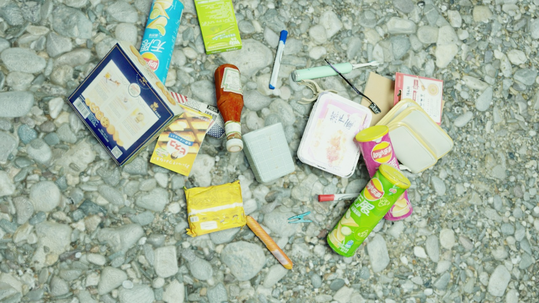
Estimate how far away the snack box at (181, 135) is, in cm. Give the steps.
Endpoints: (195, 109), (167, 169)
Actual size ≈ 13.9 cm
Size in the image = √((195 - 167)² + (169 - 109)²) = 66 px
Focal length ≈ 390 px
Distance from the camera = focal length · actual size / size in the image = 390 · 13.9 / 66 = 82.1 cm
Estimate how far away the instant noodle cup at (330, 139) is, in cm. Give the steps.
Endpoints: (348, 99), (323, 170)
Actual size ≈ 17.4 cm
Size in the image = √((348 - 323)² + (170 - 99)²) = 75 px
Distance from the camera = focal length · actual size / size in the image = 390 · 17.4 / 75 = 90.5 cm
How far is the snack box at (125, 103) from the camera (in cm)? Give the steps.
Endpoints: (95, 66), (154, 139)
Actual size ≈ 19.0 cm
Size in the image = √((154 - 95)² + (139 - 66)²) = 94 px
Distance from the camera = focal length · actual size / size in the image = 390 · 19.0 / 94 = 78.8 cm
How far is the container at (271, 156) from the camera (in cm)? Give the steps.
Endpoints: (259, 128), (276, 179)
Actual size ≈ 11.6 cm
Size in the image = √((276 - 259)² + (179 - 128)²) = 54 px
Distance from the camera = focal length · actual size / size in the image = 390 · 11.6 / 54 = 83.8 cm
